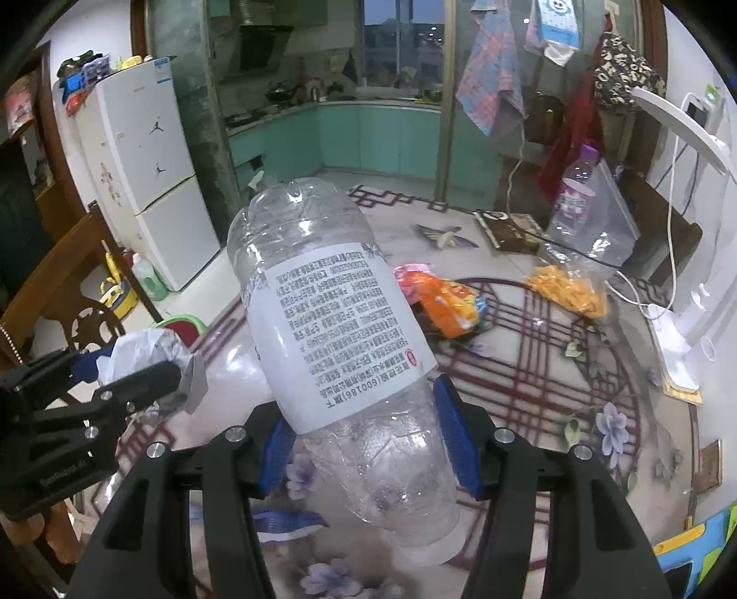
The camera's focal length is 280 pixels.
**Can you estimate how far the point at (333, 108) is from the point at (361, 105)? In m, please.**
0.28 meters

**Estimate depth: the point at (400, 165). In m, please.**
2.40 meters

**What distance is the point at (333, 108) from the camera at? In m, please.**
2.15 meters

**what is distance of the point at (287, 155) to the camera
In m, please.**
2.11 meters

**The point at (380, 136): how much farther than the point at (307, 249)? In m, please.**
2.16 meters

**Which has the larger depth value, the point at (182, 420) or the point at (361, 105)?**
the point at (361, 105)

